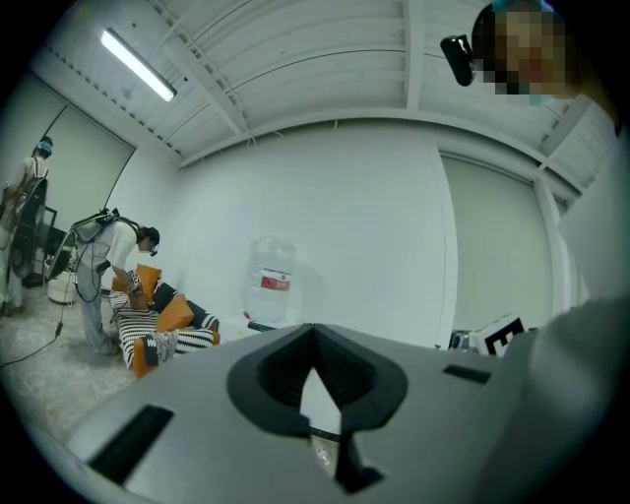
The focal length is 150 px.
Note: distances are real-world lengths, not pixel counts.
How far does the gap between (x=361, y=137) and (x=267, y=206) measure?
43.44 inches

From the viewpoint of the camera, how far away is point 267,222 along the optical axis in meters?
1.173

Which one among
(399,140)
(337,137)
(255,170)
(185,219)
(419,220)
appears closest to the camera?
(419,220)

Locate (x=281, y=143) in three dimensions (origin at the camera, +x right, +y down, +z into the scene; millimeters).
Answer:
(-381, -1244, 1440)

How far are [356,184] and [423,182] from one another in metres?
0.517

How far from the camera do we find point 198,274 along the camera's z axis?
127.4 centimetres

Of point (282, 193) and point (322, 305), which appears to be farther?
point (282, 193)

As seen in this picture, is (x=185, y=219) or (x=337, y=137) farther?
(x=185, y=219)

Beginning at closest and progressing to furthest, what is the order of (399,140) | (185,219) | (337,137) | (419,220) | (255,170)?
(419,220) → (399,140) → (337,137) → (255,170) → (185,219)

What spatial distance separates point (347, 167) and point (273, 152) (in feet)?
2.960

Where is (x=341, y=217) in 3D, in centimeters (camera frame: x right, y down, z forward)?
(18.4, -24.9, 101.1)

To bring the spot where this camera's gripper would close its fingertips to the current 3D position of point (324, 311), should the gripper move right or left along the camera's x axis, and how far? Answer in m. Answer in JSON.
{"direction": "right", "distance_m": 0.052}

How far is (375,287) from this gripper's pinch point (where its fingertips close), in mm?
823

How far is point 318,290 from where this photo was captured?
92.1 centimetres

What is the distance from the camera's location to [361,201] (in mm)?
1000

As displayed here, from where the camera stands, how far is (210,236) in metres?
1.350

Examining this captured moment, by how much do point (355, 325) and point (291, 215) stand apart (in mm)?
896

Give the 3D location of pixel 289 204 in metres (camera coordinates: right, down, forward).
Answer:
(-0.201, -0.393, 1.161)

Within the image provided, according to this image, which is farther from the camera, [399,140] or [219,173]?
[219,173]

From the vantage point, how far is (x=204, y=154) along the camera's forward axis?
1.777 meters

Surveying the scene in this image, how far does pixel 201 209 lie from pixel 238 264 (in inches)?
42.60

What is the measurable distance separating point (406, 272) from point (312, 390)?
881 mm

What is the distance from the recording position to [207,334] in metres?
0.915

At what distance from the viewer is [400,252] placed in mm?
845

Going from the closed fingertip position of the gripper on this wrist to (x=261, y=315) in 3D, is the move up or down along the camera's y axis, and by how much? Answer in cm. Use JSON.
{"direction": "down", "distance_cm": 27.6}

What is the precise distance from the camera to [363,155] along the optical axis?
110.1 centimetres

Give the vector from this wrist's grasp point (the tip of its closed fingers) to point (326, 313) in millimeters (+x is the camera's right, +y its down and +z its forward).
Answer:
(63, 321, 760)
